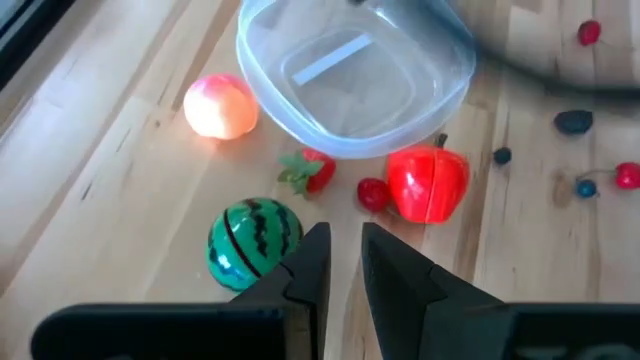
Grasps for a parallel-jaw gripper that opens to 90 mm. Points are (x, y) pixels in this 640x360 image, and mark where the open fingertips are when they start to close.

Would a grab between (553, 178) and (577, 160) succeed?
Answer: No

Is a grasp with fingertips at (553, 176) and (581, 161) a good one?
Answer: No

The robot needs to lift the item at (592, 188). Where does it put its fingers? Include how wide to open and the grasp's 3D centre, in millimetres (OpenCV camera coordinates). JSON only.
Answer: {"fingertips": [[570, 199], [596, 181]], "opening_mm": 33, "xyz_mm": [222, 6, 273]}

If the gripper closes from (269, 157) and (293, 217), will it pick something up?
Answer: No

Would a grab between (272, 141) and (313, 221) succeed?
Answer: No

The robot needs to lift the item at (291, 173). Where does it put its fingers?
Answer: [[295, 146], [319, 205]]

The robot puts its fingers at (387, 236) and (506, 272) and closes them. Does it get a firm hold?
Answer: No

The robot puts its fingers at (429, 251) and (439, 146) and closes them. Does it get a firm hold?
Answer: Yes

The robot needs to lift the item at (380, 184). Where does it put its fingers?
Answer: [[371, 156], [458, 225]]

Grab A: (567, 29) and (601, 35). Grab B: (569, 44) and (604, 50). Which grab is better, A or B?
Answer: A

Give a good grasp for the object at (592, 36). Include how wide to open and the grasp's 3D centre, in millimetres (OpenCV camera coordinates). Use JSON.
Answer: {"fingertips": [[567, 34], [602, 36]], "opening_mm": 38, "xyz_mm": [273, -154, 334]}

